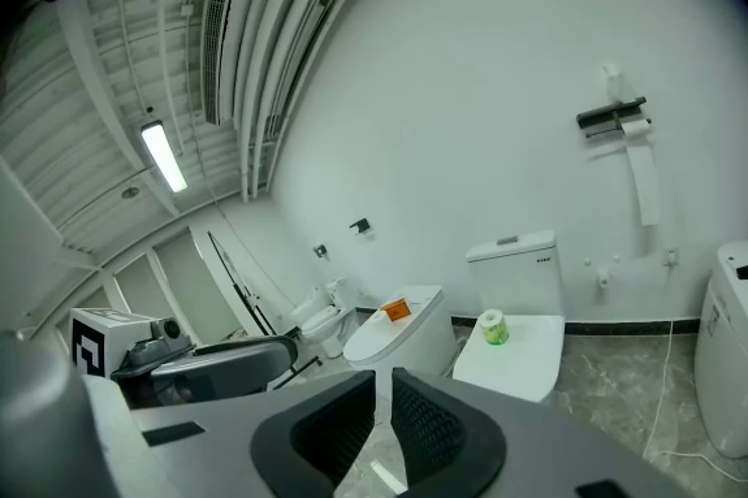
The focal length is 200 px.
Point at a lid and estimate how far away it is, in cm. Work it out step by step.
Position in the image: (380, 334)
Edges: (381, 311), (406, 335)
Size in the image = √((406 - 381)² + (335 - 311)²) = 35 px
Actual size ≈ 17.9 cm
Distance from the camera = focal length × actual size / size in the image = 200 × 17.9 / 35 = 102.3 cm
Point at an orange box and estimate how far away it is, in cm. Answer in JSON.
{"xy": [398, 310], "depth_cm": 106.9}
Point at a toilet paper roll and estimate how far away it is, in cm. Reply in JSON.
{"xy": [493, 325], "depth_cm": 63.0}
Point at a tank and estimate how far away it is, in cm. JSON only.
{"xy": [517, 272], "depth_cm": 67.4}
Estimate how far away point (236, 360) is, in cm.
10.8
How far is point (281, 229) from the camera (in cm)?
328.4
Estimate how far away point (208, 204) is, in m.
2.644
